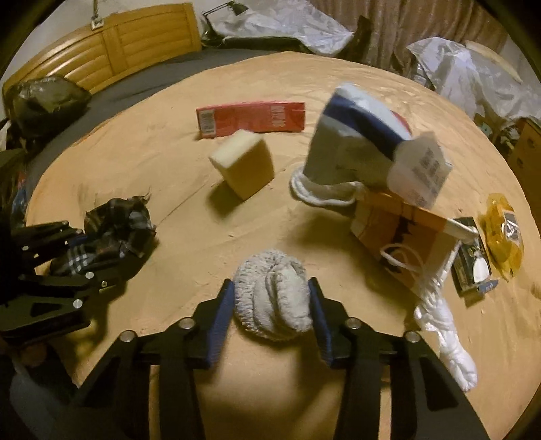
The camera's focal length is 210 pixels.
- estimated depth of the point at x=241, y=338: 11 centimeters
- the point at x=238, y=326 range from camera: 12 centimeters
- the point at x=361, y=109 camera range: 8 centimeters
